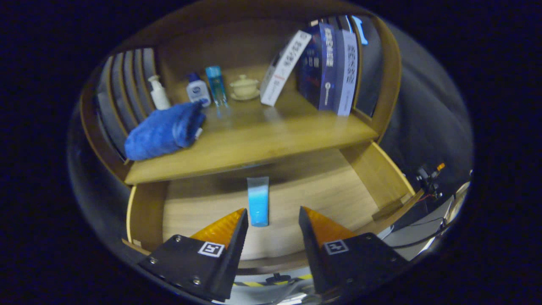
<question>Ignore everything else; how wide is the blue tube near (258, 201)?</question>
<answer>Approximately 4.0 cm.</answer>
